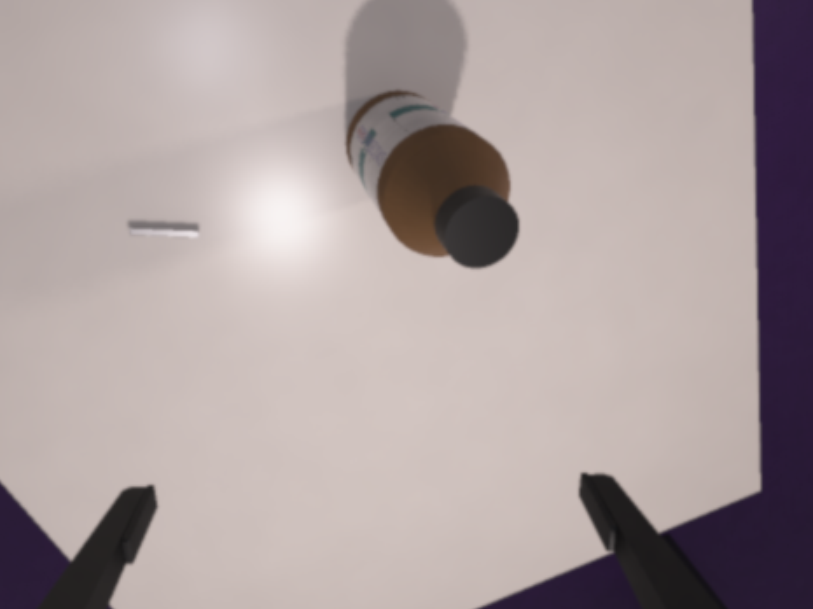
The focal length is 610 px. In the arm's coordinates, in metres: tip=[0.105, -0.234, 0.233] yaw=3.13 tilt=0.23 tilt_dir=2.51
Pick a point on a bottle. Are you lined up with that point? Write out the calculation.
Bottle: at (432, 179)
Where the gripper would land: (279, 164)
Error right in the picture ≈ 0.056 m
Error up in the picture ≈ 0.023 m (measured parallel to the ground, though from here the point appears below the landing spot)
Picture right, in the arm's axes = (cos(yaw), sin(yaw)) = (cos(3.13), sin(3.13)) = (-1.000, 0.012)
Picture up, in the arm's axes = (-sin(yaw), cos(yaw)) = (-0.012, -1.000)
Move = error right × picture right + error up × picture up = 0.056 × (-1.000, 0.012) + 0.023 × (-0.012, -1.000) = (-0.056, -0.022) m
Target = tip + move = (0.105, -0.234) + (-0.056, -0.022) = (0.049, -0.256) m
Distance to move = √((-0.056)² + (-0.022)²) = 0.060 m
Lined up (within 0.02 m)? 0.060 ≥ 0.02, so no
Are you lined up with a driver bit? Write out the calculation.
Driver bit: at (163, 230)
Where the gripper would land: (279, 164)
Error right in the picture ≈ -0.067 m
Error up in the picture ≈ -0.030 m
Picture right, in the arm's axes = (cos(yaw), sin(yaw)) = (cos(3.13), sin(3.13)) = (-1.000, 0.012)
Picture up, in the arm's axes = (-sin(yaw), cos(yaw)) = (-0.012, -1.000)
Move = error right × picture right + error up × picture up = -0.067 × (-1.000, 0.012) + (-0.030) × (-0.012, -1.000) = (0.067, 0.029) m
Target = tip + move = (0.105, -0.234) + (0.067, 0.029) = (0.172, -0.205) m
Distance to move = √(0.067² + 0.029²) = 0.073 m
Lined up (within 0.02 m)? 0.073 ≥ 0.02, so no
